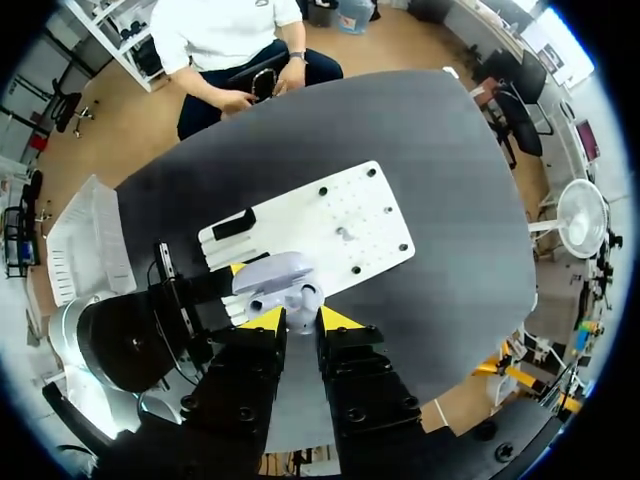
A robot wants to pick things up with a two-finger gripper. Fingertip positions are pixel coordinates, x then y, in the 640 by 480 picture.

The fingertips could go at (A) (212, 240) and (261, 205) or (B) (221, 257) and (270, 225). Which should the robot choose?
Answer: A

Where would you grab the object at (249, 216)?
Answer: [[232, 213], [243, 241]]

